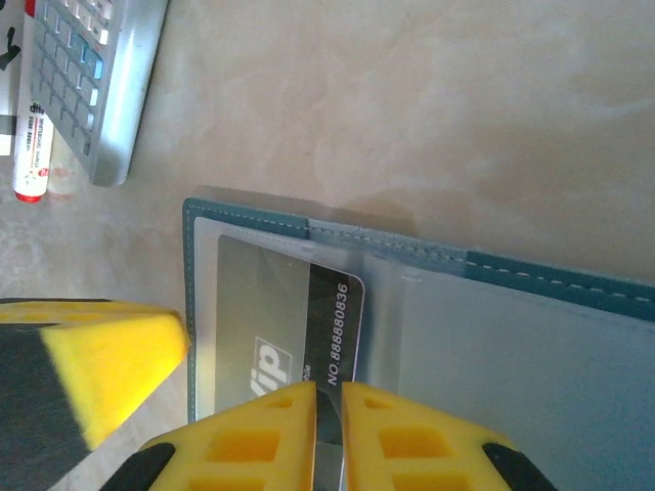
Input: Which is further into the scene, point (x=275, y=170) or point (x=410, y=357)?
Output: It's point (x=275, y=170).
Input: Say how far point (x=275, y=170) is from point (x=534, y=447).
Output: Just about 94 millimeters.
Input: Taking point (x=343, y=254) as the closer one, how much farther is point (x=236, y=365)?
Output: Something like 34 millimeters.
